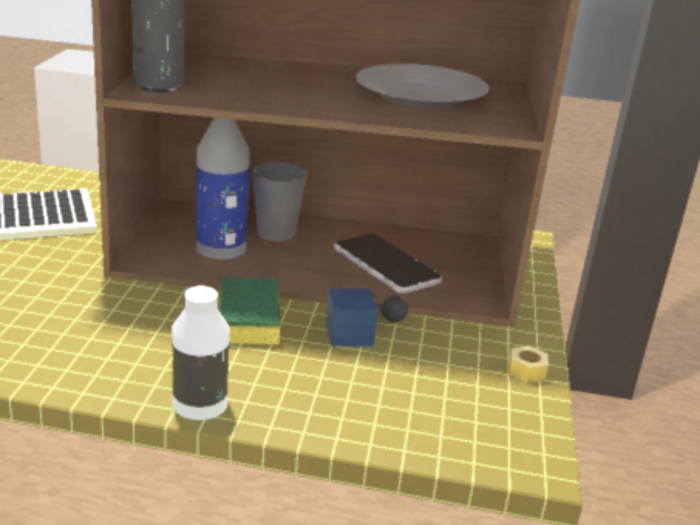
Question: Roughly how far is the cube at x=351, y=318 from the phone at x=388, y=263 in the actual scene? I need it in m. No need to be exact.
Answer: 0.19 m

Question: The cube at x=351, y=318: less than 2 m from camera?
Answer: yes

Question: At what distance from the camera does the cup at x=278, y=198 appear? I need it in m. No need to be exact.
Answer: 1.19 m

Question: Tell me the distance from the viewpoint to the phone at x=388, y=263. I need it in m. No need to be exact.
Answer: 1.18 m

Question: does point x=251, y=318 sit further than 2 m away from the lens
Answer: no

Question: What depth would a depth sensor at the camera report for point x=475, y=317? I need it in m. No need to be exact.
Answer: 1.10 m

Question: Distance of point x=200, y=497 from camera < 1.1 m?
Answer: no

